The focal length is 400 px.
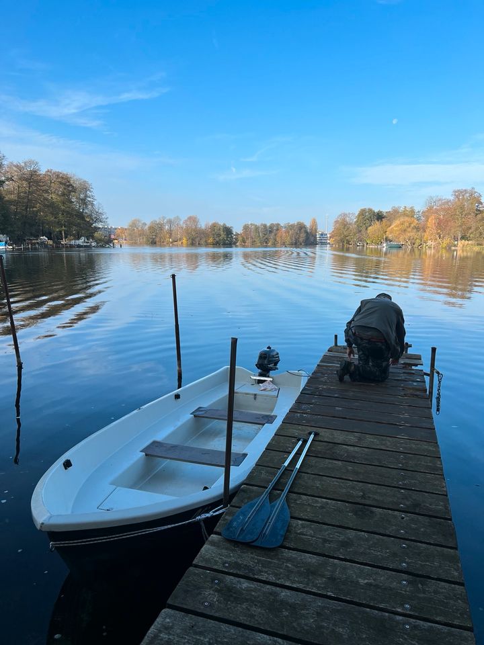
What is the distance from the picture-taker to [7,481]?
546 cm

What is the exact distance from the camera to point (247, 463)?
4.78m

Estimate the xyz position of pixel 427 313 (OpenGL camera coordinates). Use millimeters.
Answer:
(8331, 407, -17906)

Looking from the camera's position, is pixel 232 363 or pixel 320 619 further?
pixel 232 363

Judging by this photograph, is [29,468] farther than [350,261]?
No

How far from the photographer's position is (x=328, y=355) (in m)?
8.45

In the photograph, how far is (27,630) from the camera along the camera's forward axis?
3.39m

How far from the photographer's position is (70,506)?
12.8 feet

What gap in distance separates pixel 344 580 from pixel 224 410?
4.48m

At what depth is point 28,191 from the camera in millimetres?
70500

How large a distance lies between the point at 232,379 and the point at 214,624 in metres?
1.96

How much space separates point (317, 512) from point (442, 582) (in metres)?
0.97

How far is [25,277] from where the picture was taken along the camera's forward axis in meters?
30.0

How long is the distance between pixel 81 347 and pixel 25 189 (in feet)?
232

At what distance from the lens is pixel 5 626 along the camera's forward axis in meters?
3.43

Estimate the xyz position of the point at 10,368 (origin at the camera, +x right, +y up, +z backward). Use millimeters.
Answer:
(-5991, -1191, -10336)

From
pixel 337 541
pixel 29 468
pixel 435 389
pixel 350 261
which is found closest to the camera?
pixel 337 541

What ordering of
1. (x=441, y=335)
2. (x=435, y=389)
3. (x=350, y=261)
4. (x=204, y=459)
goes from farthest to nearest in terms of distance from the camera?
1. (x=350, y=261)
2. (x=441, y=335)
3. (x=435, y=389)
4. (x=204, y=459)

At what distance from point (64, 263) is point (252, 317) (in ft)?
111

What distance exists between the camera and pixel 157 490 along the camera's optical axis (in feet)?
15.6

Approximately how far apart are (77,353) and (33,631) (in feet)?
30.1

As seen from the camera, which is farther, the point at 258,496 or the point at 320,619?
the point at 258,496

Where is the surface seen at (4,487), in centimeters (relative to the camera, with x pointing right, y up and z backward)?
(-316, -220, -532)
